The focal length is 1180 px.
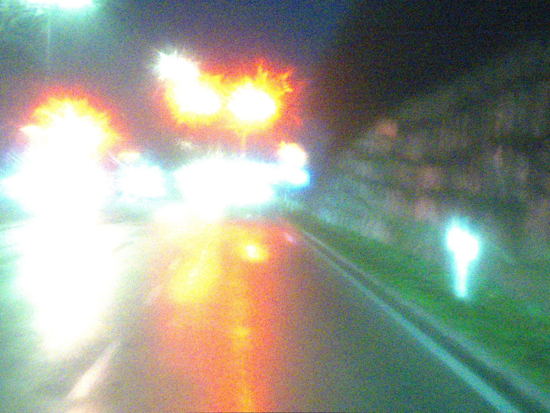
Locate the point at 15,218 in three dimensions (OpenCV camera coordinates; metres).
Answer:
(-6.41, 0.30, 29.11)

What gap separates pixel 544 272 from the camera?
43.7ft

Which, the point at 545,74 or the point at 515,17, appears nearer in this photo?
the point at 545,74

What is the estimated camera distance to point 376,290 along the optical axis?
56.4 ft

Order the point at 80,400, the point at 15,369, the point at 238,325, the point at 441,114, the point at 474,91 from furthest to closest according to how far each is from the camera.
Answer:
the point at 441,114 → the point at 474,91 → the point at 238,325 → the point at 15,369 → the point at 80,400

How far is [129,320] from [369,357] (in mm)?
3349

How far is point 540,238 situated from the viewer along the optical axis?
12999 mm

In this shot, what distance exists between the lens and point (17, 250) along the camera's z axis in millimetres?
29282

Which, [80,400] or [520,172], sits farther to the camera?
[520,172]

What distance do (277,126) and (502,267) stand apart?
55287 millimetres

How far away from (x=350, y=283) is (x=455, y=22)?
51.7 ft

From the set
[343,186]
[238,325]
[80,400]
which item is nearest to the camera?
[80,400]

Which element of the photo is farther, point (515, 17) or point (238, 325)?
point (515, 17)

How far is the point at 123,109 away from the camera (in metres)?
78.1

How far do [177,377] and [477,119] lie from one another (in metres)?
9.45

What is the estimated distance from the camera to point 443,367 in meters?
10.3

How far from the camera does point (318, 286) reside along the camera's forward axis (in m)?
18.3

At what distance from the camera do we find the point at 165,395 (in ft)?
28.3

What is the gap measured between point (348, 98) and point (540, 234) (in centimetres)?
5662

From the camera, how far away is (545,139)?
1350 cm

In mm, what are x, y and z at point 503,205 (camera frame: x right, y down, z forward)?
(2732, -6, 14088)

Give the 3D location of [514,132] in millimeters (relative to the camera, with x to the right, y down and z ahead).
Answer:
(3022, -924, 14893)

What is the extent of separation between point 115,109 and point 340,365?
69229 mm
